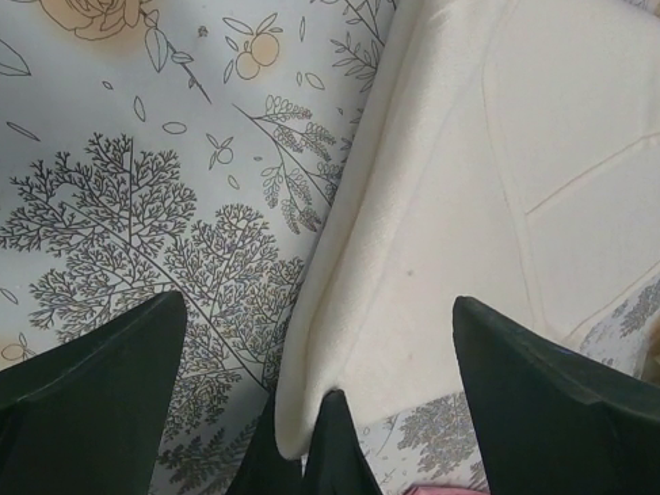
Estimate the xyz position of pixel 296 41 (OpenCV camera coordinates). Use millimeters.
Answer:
(-11, -66, 169)

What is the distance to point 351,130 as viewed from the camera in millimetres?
198

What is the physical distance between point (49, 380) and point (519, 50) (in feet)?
0.664

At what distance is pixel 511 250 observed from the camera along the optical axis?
11.23 inches

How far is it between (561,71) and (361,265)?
0.410 feet

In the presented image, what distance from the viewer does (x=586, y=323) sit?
0.388 metres

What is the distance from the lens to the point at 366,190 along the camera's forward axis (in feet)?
0.638

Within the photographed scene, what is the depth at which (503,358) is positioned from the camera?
0.109m

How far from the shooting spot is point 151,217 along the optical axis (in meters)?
0.175

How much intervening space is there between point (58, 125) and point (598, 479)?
0.492 feet

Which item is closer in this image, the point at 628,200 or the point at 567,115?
the point at 567,115

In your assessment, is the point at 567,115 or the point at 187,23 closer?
the point at 187,23

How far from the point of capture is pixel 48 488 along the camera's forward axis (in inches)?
3.05

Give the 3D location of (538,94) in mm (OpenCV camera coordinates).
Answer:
(91, -67, 231)

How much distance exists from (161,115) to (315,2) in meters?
0.060

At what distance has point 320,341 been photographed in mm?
218

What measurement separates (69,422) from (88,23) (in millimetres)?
104

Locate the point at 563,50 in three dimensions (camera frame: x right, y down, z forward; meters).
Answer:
(0.098, -0.083, 0.223)

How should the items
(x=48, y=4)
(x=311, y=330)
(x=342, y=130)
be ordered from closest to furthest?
1. (x=48, y=4)
2. (x=342, y=130)
3. (x=311, y=330)

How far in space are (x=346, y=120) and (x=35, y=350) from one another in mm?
135

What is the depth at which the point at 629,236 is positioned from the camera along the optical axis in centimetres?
35.4

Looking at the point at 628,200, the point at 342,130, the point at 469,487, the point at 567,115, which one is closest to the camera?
the point at 342,130

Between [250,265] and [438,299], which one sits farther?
[438,299]
